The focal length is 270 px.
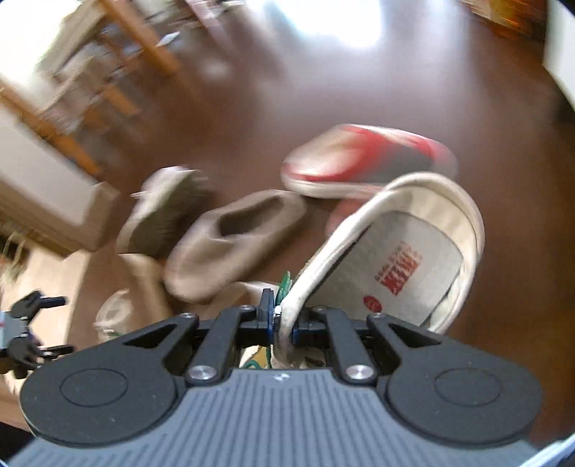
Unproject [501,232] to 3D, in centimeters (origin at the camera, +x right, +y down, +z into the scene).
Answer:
(32.6, -0.9, 31.9)

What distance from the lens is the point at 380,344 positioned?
0.251ft

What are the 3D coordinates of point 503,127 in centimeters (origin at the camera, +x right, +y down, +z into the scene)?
(43.4, -22.6, 38.2)

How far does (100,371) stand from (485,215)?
0.47 metres

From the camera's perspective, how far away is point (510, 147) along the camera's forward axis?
1.183 ft

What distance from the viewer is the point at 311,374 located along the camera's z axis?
0.06 m

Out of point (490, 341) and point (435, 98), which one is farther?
point (435, 98)

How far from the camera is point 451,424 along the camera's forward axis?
3.8 cm

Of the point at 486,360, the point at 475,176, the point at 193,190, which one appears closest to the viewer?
the point at 486,360

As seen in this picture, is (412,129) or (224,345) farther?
(412,129)

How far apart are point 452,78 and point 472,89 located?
65mm

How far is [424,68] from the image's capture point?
543mm

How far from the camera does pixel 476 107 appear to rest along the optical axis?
16.92 inches

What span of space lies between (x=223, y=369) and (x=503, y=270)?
404 mm

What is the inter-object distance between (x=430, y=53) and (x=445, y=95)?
234 millimetres

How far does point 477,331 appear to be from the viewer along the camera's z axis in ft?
0.93

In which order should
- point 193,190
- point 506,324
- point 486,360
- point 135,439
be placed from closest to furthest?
point 135,439, point 486,360, point 506,324, point 193,190

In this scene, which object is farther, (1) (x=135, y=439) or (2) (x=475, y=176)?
(2) (x=475, y=176)

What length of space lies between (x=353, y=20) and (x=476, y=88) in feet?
2.34

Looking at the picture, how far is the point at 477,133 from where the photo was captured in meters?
0.41

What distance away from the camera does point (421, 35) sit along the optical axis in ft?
2.04

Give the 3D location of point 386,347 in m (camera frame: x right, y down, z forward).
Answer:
(0.029, 0.032, 0.072)

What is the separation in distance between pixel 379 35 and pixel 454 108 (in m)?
0.50
